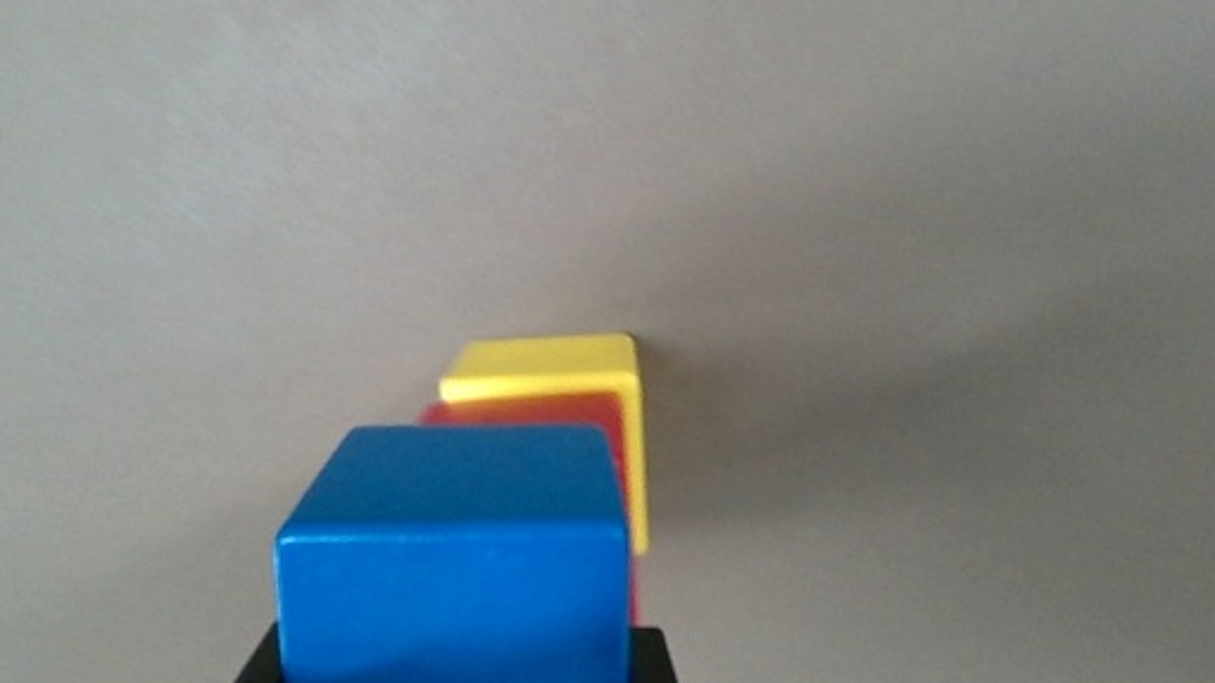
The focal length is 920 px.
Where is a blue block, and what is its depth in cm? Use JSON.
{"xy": [452, 627], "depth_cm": 13.1}
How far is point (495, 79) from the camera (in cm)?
26.3
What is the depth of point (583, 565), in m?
0.129
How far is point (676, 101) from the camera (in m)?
0.260
